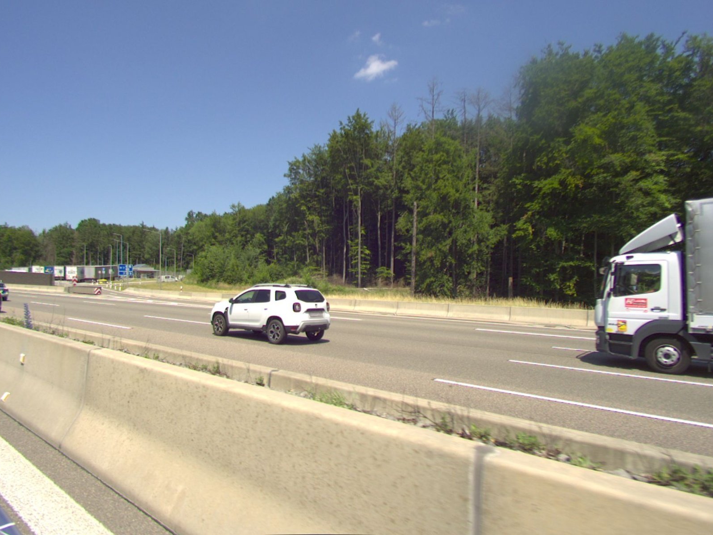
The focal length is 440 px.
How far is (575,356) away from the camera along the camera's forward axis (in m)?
11.7

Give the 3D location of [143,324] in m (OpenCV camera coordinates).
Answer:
(-8.64, 2.25, 17.41)

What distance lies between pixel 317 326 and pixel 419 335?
567cm

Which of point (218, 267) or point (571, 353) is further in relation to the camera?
point (218, 267)

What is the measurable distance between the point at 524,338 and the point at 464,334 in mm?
2106

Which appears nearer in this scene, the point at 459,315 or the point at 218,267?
the point at 459,315

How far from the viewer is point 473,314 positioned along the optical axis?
2487cm

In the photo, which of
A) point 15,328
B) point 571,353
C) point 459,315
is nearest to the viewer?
point 15,328

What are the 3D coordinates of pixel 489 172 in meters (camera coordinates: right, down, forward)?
(18.30, -12.79, 63.17)

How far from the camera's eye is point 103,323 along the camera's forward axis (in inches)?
694

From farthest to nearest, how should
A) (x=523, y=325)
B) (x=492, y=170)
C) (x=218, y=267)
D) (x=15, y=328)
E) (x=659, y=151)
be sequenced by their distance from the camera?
(x=218, y=267)
(x=492, y=170)
(x=659, y=151)
(x=523, y=325)
(x=15, y=328)

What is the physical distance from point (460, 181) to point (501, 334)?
31.5 m

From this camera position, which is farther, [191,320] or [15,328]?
[191,320]

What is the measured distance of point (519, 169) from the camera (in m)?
46.6

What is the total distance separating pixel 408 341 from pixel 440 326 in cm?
669

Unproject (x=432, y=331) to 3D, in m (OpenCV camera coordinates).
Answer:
(3.00, 2.46, 18.02)

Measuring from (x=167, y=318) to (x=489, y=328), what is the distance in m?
14.9

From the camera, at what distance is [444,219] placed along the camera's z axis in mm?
45802

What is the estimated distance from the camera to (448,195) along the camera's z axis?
46.9 m

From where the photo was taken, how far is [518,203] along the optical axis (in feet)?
163

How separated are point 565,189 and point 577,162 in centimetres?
362

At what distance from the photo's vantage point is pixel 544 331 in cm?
1900

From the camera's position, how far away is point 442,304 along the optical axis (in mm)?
26111
